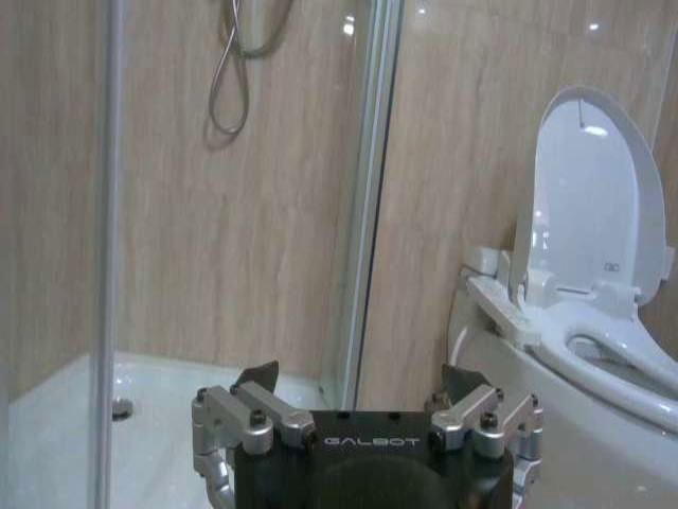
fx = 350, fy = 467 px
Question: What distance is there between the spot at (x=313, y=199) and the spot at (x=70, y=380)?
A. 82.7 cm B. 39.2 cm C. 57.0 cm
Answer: A.

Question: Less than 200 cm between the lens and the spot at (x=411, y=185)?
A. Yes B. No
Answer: A.

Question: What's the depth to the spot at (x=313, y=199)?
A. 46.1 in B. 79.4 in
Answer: A.

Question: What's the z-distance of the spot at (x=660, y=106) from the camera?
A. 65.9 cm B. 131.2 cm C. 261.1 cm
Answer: B.

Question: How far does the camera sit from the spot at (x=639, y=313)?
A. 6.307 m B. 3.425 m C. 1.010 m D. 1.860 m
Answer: C.

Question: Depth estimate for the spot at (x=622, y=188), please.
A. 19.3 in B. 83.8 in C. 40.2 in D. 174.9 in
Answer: C.

